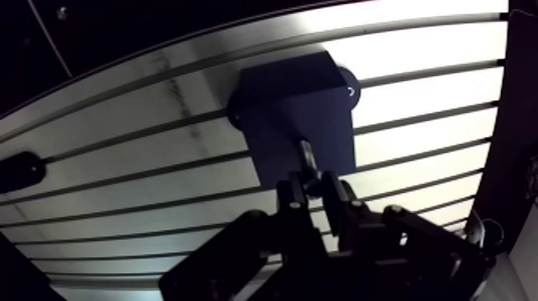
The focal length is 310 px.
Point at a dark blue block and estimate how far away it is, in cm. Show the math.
Pixel: (275, 97)
Edge pixels: (239, 131), (353, 109)
Apparent span = √((353 - 239)² + (131 - 109)²) = 116 px
Physical span ≈ 7.7 cm
Distance from the camera = focal length × physical span / apparent span = 310 × 7.7 / 116 = 20.6 cm
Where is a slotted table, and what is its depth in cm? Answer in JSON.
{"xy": [417, 88], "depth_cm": 25.8}
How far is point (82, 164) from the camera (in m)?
0.316
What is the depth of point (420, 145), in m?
0.297
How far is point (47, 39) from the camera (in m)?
0.228
